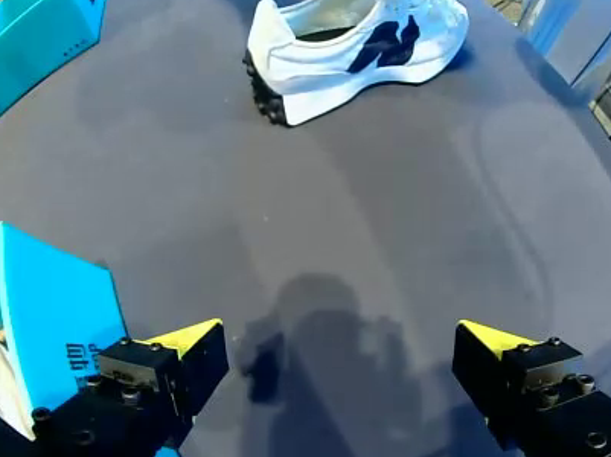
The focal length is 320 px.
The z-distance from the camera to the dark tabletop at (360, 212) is 11 inches.
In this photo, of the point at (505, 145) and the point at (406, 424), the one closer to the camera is the point at (406, 424).
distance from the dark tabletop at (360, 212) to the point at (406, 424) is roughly 8 inches
